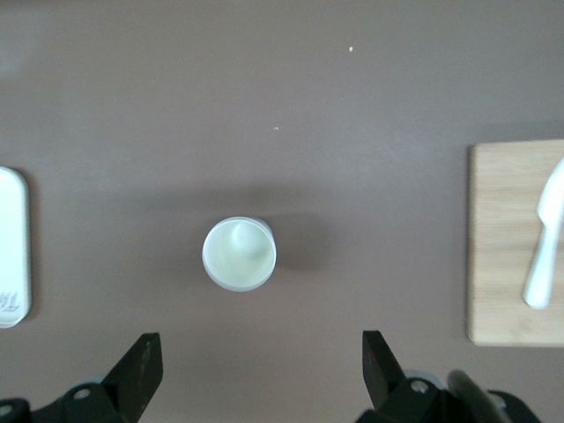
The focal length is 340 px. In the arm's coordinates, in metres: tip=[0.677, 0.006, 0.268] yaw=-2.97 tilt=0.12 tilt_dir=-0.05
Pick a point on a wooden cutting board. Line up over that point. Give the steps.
Wooden cutting board: at (509, 172)
Going straight down, the gripper lands at: (298, 241)
Gap right in the image ≈ 0.242 m
Gap up in the image ≈ 0.082 m
Image right, in the arm's axes = (cos(yaw), sin(yaw)) = (cos(-2.97), sin(-2.97)) = (-0.985, -0.171)
Image up, in the arm's axes = (-sin(yaw), cos(yaw)) = (0.171, -0.985)
Move = gap right × image right + gap up × image up = 0.242 × (-0.985, -0.171) + 0.082 × (0.171, -0.985) = (-0.224, -0.122) m
Goal = tip + move = (0.677, 0.006) + (-0.224, -0.122) = (0.453, -0.116) m
Length of the move = √((-0.224)² + (-0.122)²) = 0.255 m
Already lined up (within 0.02 m)? 0.255 ≥ 0.02, so no
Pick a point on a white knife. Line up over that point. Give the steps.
White knife: at (551, 203)
Going straight down, the gripper lands at: (298, 241)
Gap right in the image ≈ 0.287 m
Gap up in the image ≈ 0.047 m
Image right, in the arm's axes = (cos(yaw), sin(yaw)) = (cos(-2.97), sin(-2.97)) = (-0.985, -0.171)
Image up, in the arm's axes = (-sin(yaw), cos(yaw)) = (0.171, -0.985)
Move = gap right × image right + gap up × image up = 0.287 × (-0.985, -0.171) + 0.047 × (0.171, -0.985) = (-0.275, -0.095) m
Goal = tip + move = (0.677, 0.006) + (-0.275, -0.095) = (0.402, -0.089) m
Length of the move = √((-0.275)² + (-0.095)²) = 0.291 m
Already lined up (within 0.02 m)? 0.291 ≥ 0.02, so no
